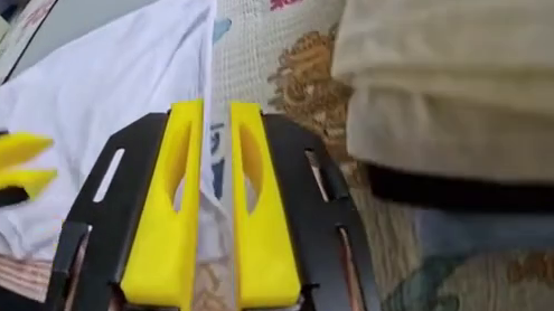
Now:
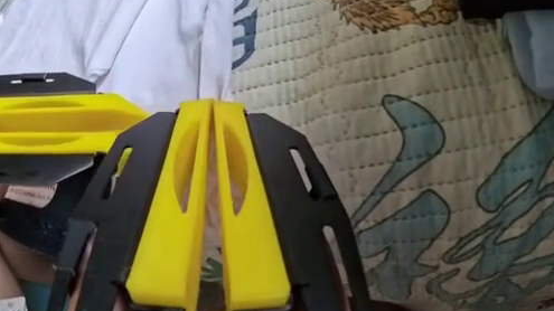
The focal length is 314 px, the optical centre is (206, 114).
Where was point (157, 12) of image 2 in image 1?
hidden
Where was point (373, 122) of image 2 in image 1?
hidden
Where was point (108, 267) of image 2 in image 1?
on the gripper
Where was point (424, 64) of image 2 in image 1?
hidden
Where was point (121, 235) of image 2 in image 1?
on the gripper
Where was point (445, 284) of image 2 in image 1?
out of view
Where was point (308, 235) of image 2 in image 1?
on the gripper
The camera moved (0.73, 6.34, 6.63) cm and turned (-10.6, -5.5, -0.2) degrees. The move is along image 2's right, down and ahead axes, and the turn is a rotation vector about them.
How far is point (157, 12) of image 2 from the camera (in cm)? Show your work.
In image 1: hidden, so can't triangulate
Estimated depth ≈ 27.8 cm
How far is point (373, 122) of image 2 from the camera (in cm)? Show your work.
In image 1: hidden, so can't triangulate
Estimated depth ≈ 14.5 cm
